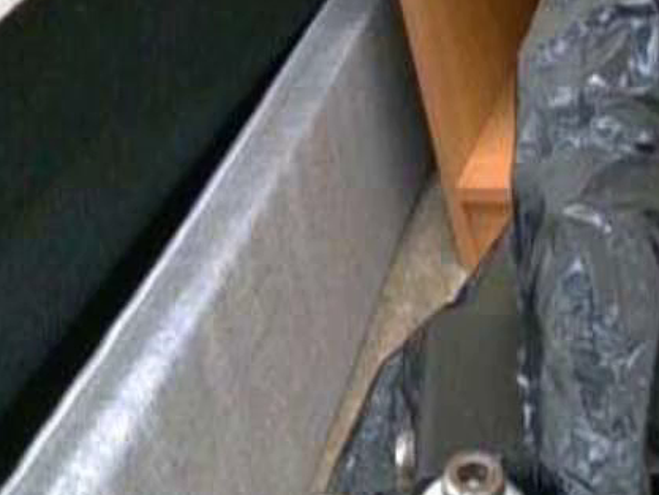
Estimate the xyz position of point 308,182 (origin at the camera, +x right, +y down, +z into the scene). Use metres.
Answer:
(-0.011, -0.035, 0.575)

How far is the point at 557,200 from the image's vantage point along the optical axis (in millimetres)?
103

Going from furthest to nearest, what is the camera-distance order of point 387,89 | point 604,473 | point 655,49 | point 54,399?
point 387,89, point 54,399, point 655,49, point 604,473

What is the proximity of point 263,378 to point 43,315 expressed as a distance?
13.8 cm

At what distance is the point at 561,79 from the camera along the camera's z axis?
0.113 m

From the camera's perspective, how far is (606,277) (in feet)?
0.312

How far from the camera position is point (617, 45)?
0.367 ft

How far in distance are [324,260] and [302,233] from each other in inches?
1.34

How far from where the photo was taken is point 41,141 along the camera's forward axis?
0.439 m

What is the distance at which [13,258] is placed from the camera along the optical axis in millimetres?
426

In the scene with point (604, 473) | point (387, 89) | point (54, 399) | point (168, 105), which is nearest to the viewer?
point (604, 473)

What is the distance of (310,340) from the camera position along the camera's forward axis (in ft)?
1.888

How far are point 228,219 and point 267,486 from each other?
0.441 feet

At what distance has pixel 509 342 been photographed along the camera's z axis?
0.367ft

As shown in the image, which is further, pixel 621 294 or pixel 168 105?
pixel 168 105

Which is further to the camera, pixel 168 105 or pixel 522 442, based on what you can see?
pixel 168 105

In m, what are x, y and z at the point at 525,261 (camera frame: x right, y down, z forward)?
(0.028, 0.001, 0.107)

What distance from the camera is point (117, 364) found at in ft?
1.475

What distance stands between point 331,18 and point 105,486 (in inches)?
14.28

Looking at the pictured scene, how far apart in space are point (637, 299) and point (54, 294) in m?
0.399

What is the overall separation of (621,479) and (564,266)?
0.023 meters

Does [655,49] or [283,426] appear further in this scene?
[283,426]

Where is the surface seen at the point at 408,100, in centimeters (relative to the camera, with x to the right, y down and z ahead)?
(7.6, -10.2, 72.1)
